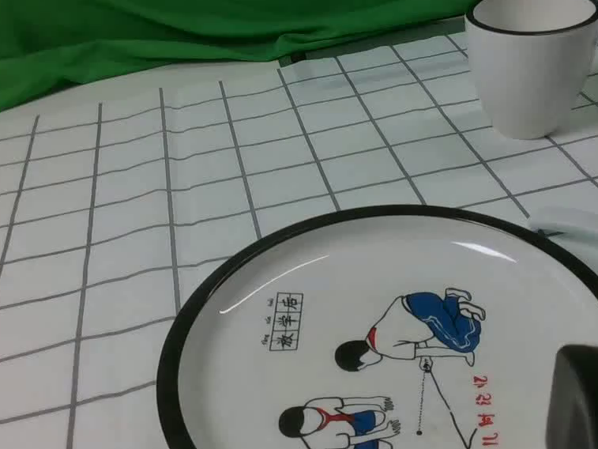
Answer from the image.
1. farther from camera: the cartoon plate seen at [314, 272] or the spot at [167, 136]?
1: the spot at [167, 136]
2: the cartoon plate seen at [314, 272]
1
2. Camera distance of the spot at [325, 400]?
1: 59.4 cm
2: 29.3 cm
2
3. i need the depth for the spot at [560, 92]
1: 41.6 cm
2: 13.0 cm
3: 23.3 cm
1
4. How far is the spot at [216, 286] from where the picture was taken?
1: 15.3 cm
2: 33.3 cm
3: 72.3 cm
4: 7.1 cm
2
